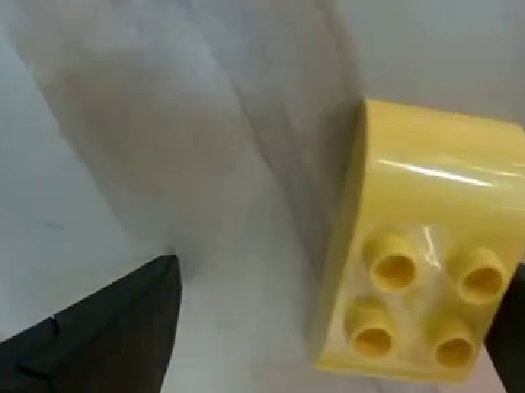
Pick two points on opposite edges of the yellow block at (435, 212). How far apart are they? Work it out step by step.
Real size ≈ 5.3 cm
Endpoints: (402, 377), (455, 113)
Size in pixels = √((455 − 402)² + (377 − 113)²) = 269 px
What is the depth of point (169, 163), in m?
0.098
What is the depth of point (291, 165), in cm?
9.8
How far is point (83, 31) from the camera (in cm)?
8.7
